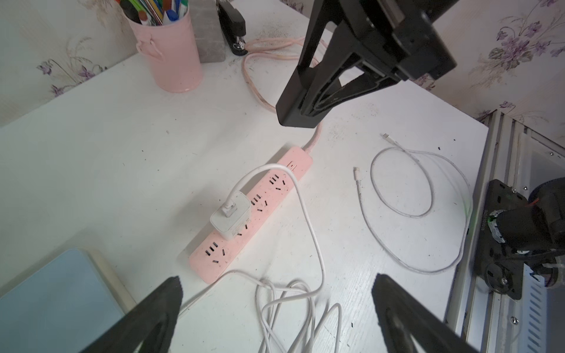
Could you say whether the pink pen cup seen at (171,51) or the white charger seen at (231,215) is closer to the end effector tips? Answer in a sentence. When the pink pen cup seen at (171,51) and the white charger seen at (231,215) are compared by distance to the fingertips, the closer is the white charger.
